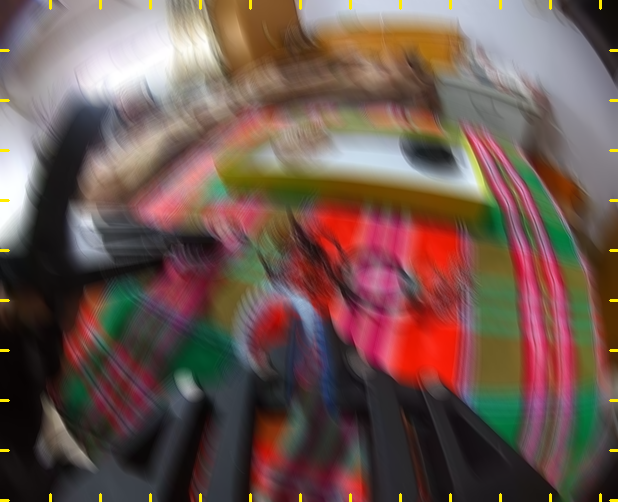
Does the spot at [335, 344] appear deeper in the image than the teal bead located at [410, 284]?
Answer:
no
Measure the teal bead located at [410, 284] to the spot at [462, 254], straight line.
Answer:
6.2 cm
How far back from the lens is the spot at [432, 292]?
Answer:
14.5 cm
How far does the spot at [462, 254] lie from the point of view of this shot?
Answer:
15.9 cm
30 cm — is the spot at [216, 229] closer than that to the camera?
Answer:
yes
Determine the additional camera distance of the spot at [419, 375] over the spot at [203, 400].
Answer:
4.9 cm
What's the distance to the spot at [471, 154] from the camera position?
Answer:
20.1 cm
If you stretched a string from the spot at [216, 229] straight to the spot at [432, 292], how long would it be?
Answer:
18.7 cm
